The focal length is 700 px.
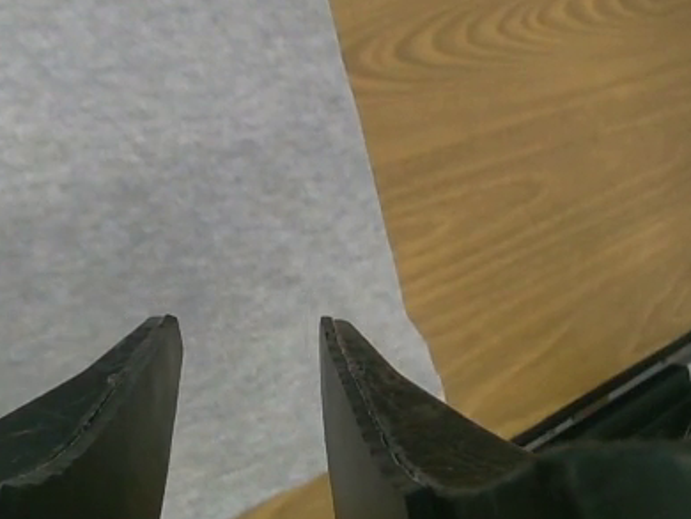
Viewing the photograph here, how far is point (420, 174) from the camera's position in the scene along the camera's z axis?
297mm

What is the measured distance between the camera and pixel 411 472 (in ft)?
0.229

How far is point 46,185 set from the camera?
208 millimetres

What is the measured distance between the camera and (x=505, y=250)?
328 mm

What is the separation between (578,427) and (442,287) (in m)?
0.125

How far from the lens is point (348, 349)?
12.1 centimetres

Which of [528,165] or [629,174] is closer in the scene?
[528,165]

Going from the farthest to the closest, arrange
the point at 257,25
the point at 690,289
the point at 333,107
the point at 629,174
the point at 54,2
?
the point at 690,289, the point at 629,174, the point at 333,107, the point at 257,25, the point at 54,2

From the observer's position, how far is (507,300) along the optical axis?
1.085ft

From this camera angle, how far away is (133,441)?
0.100 meters

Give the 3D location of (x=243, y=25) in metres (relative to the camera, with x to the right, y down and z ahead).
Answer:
(-0.037, -0.084, 0.245)

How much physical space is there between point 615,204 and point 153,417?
1.028ft

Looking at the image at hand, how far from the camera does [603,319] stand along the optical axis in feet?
1.221

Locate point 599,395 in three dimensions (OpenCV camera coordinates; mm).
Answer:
(132, 71, 376)

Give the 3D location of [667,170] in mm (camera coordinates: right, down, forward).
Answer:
(175, -49, 397)

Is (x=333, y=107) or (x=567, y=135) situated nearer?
(x=333, y=107)

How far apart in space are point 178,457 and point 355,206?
117mm

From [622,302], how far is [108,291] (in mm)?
274

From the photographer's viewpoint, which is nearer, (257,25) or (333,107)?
(257,25)

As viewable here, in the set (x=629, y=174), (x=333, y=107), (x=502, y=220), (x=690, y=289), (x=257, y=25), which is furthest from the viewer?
(x=690, y=289)

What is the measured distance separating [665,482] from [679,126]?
41.2cm

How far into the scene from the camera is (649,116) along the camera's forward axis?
1.262 feet

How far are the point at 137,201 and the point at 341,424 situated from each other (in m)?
0.144
